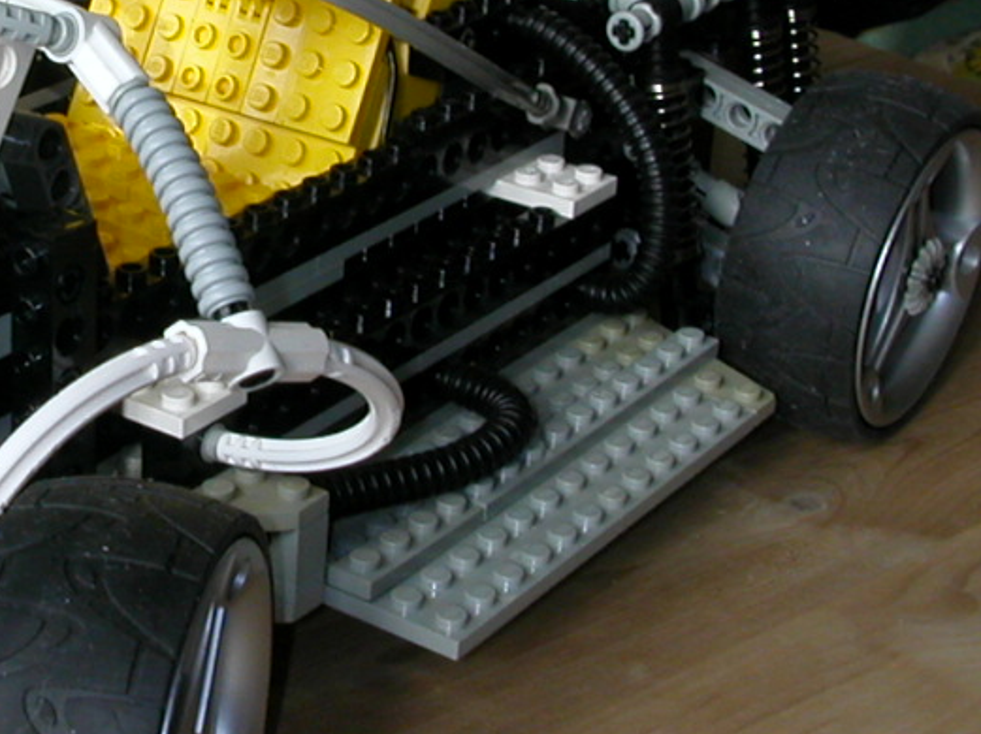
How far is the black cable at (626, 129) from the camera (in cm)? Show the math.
Edges: (541, 7), (626, 311)
True span ~ 6.0 cm
Apparent span = sqrt((626 - 541)**2 + (311 - 7)**2) = 316 px
Focal length ~ 2570 px
Depth = focal length * true span / apparent span = 2570 * 6.0 / 316 = 48.8 cm
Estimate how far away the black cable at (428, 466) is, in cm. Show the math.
Edges: (333, 517), (497, 373)
True span ~ 3.7 cm
Apparent span = sqrt((497 - 333)**2 + (517 - 373)**2) = 218 px
Depth = focal length * true span / apparent span = 2570 * 3.7 / 218 = 43.6 cm
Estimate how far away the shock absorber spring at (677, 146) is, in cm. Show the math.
Edges: (661, 35), (688, 325)
True span ~ 5.7 cm
Apparent span = sqrt((688 - 661)**2 + (325 - 35)**2) = 291 px
Depth = focal length * true span / apparent span = 2570 * 5.7 / 291 = 50.3 cm
